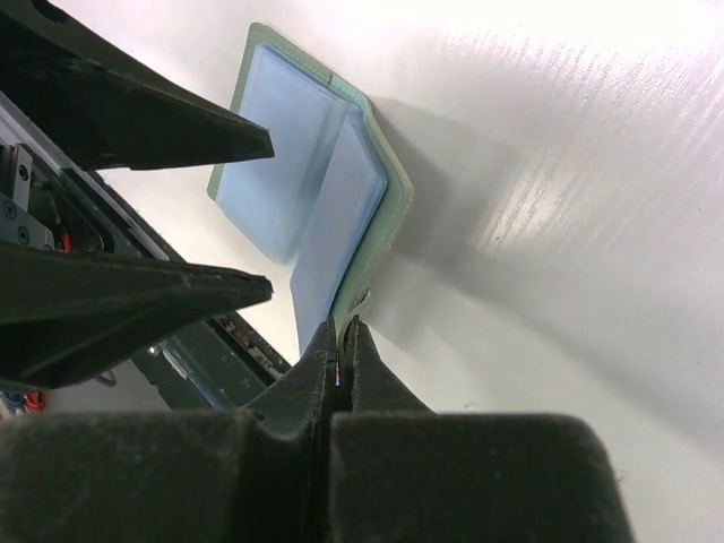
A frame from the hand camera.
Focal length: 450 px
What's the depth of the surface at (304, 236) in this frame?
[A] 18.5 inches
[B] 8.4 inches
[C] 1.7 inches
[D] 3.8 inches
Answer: B
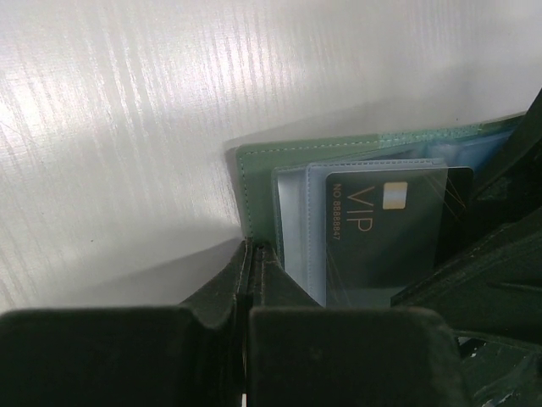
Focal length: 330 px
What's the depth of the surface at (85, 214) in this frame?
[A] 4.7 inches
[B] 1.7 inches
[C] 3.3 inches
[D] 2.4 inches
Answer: A
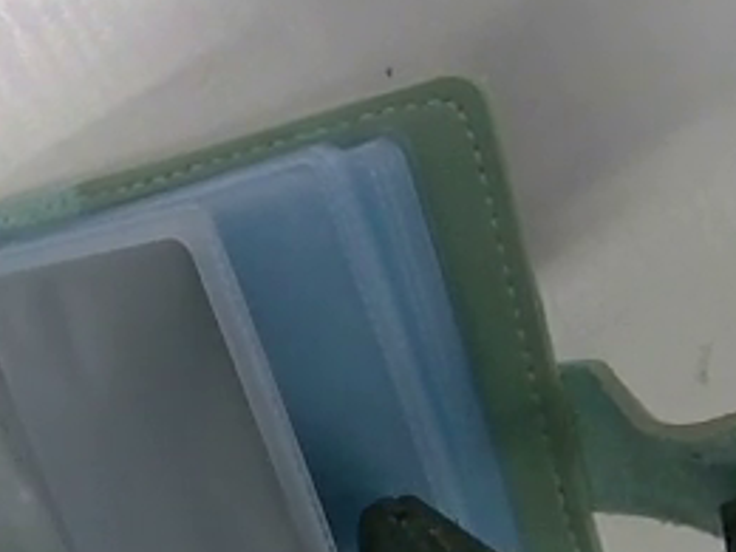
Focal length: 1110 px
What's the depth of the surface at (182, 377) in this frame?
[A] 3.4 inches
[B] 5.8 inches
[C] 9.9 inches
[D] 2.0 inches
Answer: B
